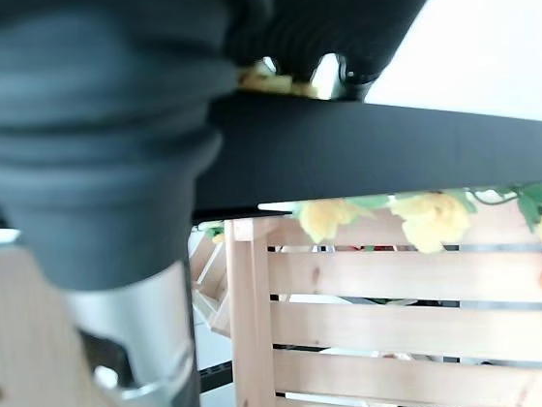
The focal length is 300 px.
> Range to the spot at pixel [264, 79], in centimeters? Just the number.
8.5
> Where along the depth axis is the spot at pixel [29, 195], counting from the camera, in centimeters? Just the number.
4.0
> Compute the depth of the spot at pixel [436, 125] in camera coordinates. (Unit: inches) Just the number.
4.6
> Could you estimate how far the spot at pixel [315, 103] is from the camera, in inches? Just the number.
3.6
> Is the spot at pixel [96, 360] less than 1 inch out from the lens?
No.
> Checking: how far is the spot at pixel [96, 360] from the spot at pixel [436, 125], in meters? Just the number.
0.124
